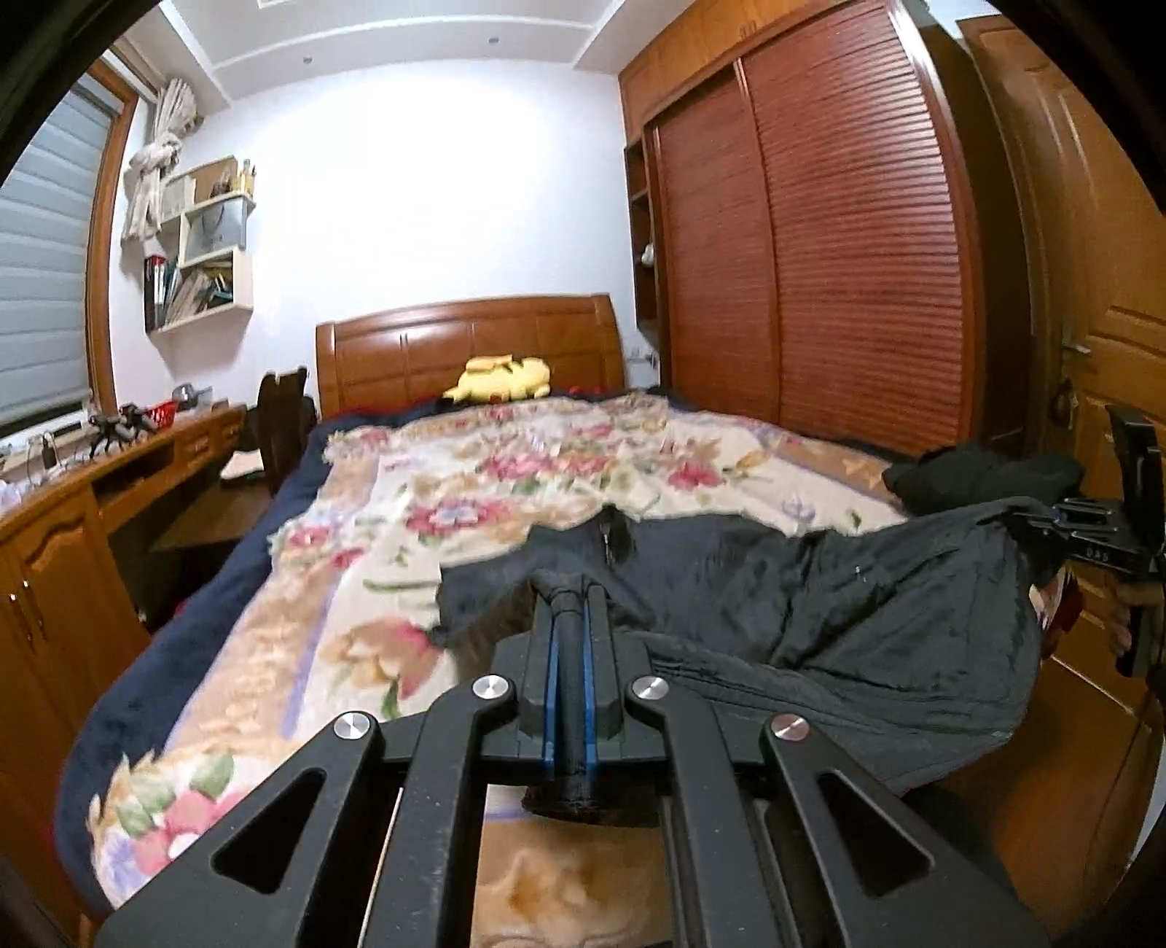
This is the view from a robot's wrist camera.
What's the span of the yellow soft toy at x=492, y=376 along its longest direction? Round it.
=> 0.4 metres
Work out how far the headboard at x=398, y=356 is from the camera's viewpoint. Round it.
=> 1.7 metres
